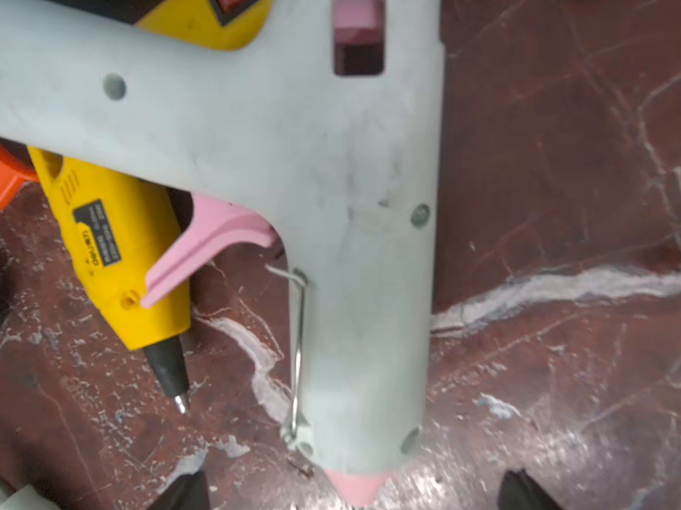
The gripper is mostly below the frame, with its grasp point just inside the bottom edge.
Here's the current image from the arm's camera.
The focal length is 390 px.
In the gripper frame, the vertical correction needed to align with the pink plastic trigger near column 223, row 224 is 4.7 cm up.
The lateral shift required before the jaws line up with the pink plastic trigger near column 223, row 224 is 4.0 cm to the left.
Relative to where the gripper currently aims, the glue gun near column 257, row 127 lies 2.4 cm to the left and 7.4 cm up.
